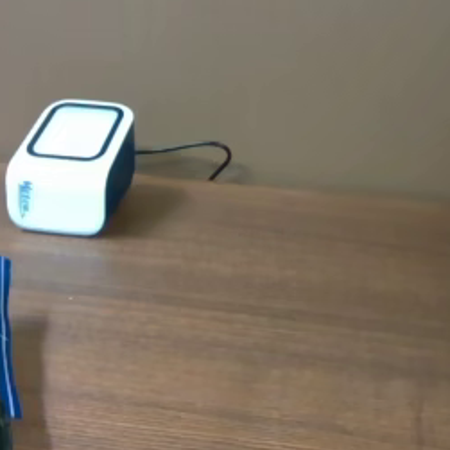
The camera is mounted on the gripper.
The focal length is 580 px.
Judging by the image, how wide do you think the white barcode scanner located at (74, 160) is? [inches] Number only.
4.2

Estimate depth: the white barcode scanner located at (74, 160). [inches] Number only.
19.8

